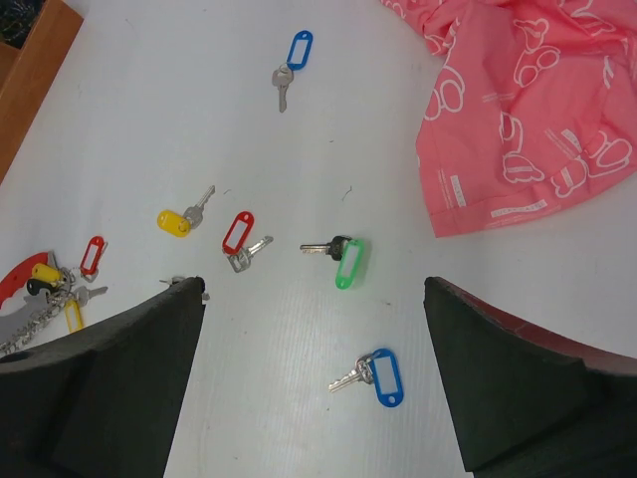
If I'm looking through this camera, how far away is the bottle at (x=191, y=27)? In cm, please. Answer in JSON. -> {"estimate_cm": null}
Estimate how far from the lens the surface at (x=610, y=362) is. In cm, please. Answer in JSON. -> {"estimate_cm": 7.1}
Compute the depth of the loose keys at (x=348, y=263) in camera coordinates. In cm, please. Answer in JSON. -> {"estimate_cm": 35.3}
